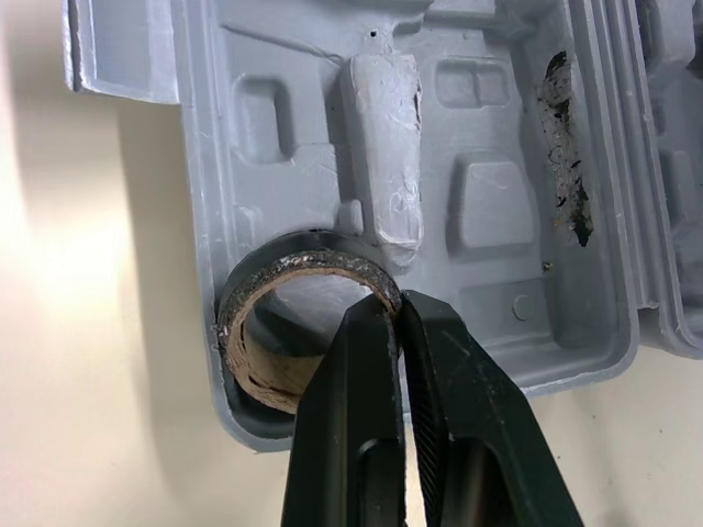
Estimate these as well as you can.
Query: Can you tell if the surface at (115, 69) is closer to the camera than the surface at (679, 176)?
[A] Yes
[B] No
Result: A
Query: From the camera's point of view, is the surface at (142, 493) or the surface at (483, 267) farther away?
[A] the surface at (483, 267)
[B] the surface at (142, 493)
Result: A
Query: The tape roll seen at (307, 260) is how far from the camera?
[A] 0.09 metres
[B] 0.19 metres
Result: A
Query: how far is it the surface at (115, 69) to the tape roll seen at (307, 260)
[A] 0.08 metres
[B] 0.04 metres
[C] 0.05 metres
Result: C
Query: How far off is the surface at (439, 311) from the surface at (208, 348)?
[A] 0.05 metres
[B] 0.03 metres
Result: A
